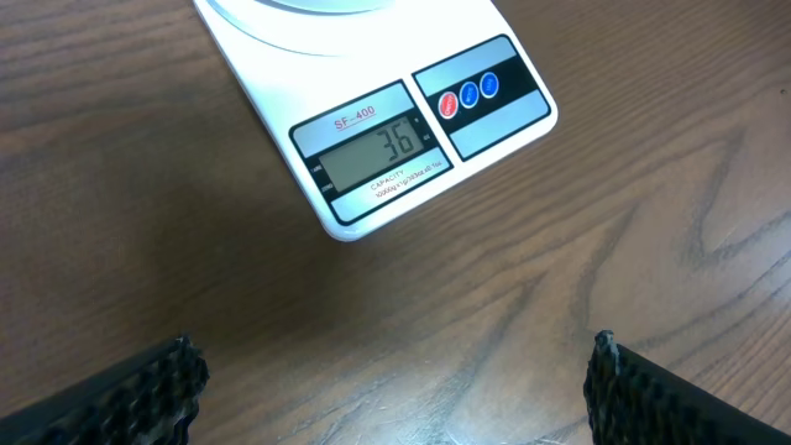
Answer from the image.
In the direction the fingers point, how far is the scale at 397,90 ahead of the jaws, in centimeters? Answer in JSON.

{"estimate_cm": 14.9}

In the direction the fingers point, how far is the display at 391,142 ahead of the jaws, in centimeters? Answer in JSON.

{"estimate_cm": 13.2}

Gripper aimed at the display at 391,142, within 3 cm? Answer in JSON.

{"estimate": true}

